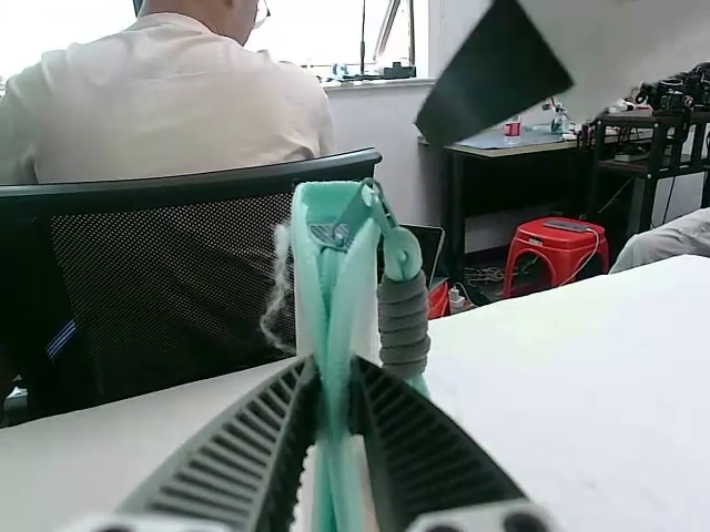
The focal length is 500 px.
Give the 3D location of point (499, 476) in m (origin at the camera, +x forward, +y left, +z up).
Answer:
(0.094, -0.029, -0.040)

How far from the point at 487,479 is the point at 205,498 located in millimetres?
50

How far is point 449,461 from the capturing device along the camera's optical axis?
0.319ft

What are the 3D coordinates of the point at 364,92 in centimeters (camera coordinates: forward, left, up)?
(244.2, -10.1, 80.9)

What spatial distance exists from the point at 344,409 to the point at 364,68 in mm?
2704

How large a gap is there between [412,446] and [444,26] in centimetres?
283.6

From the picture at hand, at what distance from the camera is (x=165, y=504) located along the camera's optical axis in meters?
0.08

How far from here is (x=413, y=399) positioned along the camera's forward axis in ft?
0.37

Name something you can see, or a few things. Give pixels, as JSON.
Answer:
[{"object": "red stool", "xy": [554, 248]}, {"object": "black mesh chair", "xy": [144, 278]}]

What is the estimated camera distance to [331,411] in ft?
0.42

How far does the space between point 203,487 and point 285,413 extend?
2.4 cm

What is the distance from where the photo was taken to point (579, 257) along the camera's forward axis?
72.65 inches

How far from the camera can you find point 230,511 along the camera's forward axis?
0.279 ft

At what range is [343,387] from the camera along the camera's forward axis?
12.8 centimetres

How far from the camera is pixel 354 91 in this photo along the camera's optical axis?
243.0 cm
